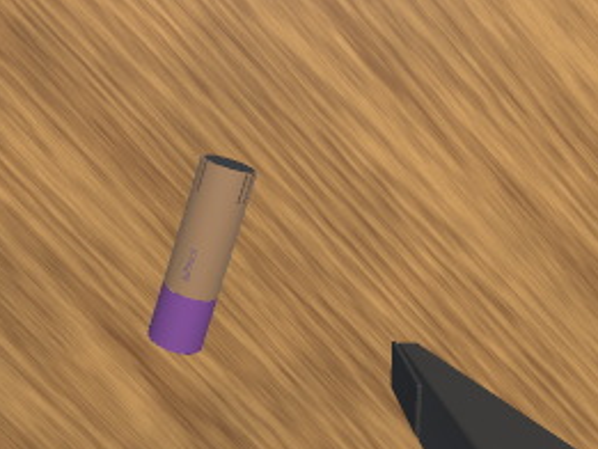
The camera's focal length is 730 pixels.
Estimate the camera's range to the battery at <200, 253>.
[A] 0.255 m [B] 0.166 m [C] 0.108 m
[A] 0.255 m

Checking: how far is the spot at pixel <551, 282> from my camera right now?
[A] 0.297 m [B] 0.163 m
[A] 0.297 m

In this picture, how far from the camera is the spot at pixel <555, 331>?
[A] 0.615 m [B] 0.876 m [C] 0.303 m [D] 0.431 m
[C] 0.303 m

i need the depth for the spot at pixel <24, 413>
[A] 0.131 m [B] 0.286 m
[B] 0.286 m

